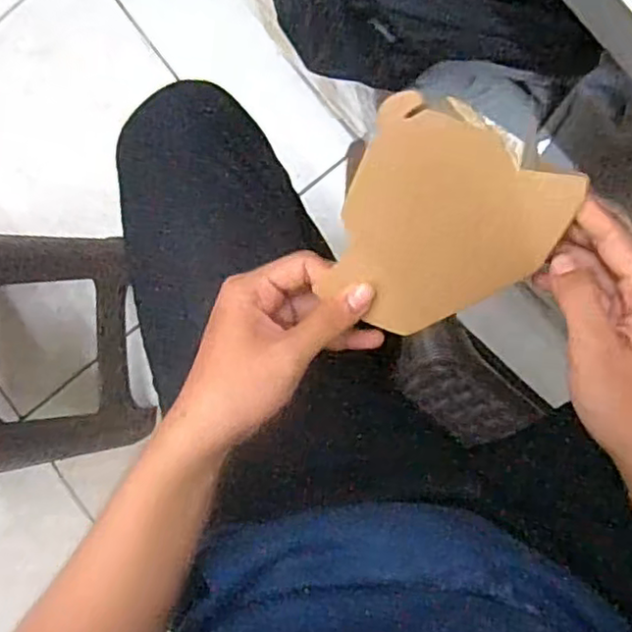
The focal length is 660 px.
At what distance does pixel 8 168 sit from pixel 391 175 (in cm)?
105.9

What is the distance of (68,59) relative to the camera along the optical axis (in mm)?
1191

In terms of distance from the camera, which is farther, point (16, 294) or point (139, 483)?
point (16, 294)

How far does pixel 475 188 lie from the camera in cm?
36.0

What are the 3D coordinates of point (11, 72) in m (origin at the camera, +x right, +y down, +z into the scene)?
(-0.550, -0.440, 1.183)

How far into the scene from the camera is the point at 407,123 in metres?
0.34

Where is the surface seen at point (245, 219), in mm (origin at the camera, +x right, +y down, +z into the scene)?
(-64, -88, 595)

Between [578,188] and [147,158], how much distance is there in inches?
14.49

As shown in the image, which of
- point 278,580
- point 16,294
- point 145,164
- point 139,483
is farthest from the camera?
point 16,294

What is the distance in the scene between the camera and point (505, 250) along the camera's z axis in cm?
37.9

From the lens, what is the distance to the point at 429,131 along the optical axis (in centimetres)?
34.2

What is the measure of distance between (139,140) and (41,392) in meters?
0.75

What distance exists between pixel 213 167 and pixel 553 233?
0.32 metres

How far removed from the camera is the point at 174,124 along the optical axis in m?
0.57

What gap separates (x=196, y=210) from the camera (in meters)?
0.58

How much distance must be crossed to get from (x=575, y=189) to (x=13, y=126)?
1.12m

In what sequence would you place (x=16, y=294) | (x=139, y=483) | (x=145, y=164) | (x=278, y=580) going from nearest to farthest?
(x=139, y=483) → (x=278, y=580) → (x=145, y=164) → (x=16, y=294)

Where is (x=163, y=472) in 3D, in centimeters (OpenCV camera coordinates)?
(-8.5, 8.7, 36.5)

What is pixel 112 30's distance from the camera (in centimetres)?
118.3

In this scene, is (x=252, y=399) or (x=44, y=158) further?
(x=44, y=158)

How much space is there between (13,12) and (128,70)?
8.68 inches

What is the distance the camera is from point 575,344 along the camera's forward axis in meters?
0.34

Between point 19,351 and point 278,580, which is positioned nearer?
point 278,580
